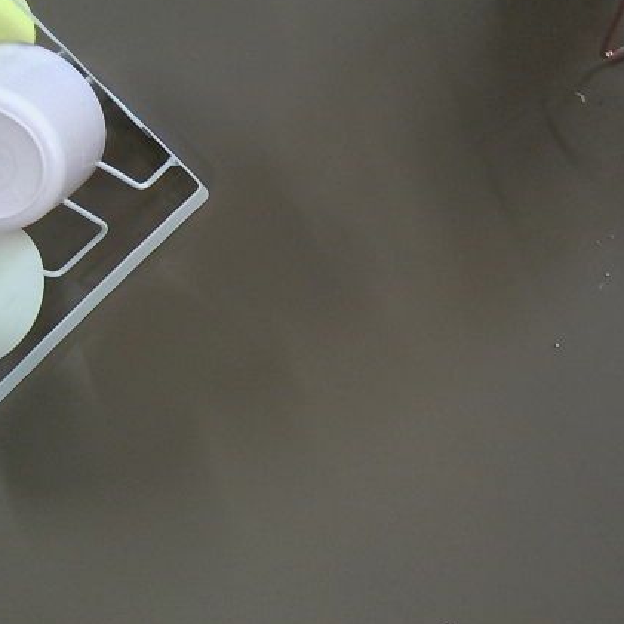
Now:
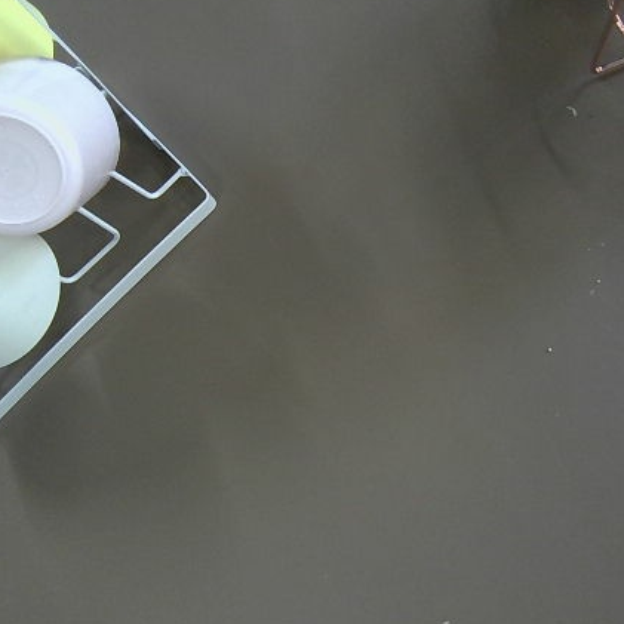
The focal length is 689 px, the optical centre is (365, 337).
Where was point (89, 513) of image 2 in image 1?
[78, 516]
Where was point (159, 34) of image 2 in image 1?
[148, 16]
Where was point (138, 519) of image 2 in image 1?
[129, 522]
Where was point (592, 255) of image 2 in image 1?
[600, 248]
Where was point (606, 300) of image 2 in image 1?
[616, 295]
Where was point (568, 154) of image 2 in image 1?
[576, 143]
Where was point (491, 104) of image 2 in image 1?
[495, 89]
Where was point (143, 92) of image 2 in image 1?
[131, 77]
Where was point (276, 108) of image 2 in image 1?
[271, 94]
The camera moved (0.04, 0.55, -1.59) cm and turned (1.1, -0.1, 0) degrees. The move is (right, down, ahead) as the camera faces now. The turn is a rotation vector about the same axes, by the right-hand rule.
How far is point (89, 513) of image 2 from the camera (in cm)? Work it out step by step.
Match in image 1: (78, 516)
Lens distortion: small
Without the rotation = (78, 516) rotated by (-1.1, 0.1, 0) degrees = (78, 530)
Parallax in y = 530 - 513 = 17 px
Pixels from centre = 530 - 337 = 193 px
Depth = (focal length * move down - pixels from centre * move ahead) / parallax = (689 * 0.55 - 193 * (-1.59)) / 17 = (378.95 - (-306.87)) / 17 = 685.82 / 17 = 40.3 cm
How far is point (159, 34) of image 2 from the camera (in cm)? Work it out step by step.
Match in image 1: (148, 16)
Lens distortion: small
Without the rotation = (148, 16) rotated by (-1.1, 0.1, 0) degrees = (151, 32)
Parallax in x = 151 - 159 = -8 px, too small to triangulate
Estimated depth: about 45.1 cm
